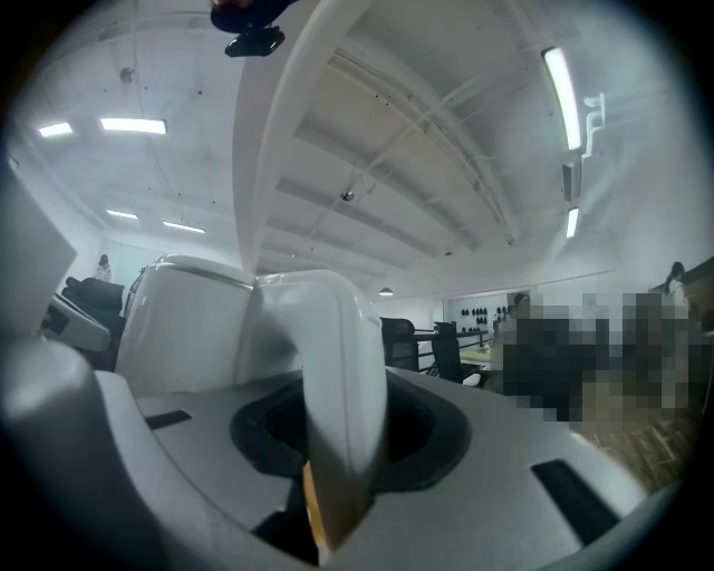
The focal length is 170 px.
> So how far away from us is the surface at (511,235) in this picture? A rough figure will do.
about 335 cm
> how far the surface at (511,235) from the surface at (287,232)
A rough figure will do.
about 615 cm
> Say the depth of the surface at (450,144). A rough figure will do.
about 166 cm
> Who's closer to the camera, the surface at (382,261) or the surface at (359,146)?
the surface at (359,146)
> Seen from the camera, which is farther off, the surface at (436,350) or the surface at (480,229)?
the surface at (480,229)
> How far is the surface at (480,229) away from the surface at (382,261)? A rough figure will do.
about 339 cm
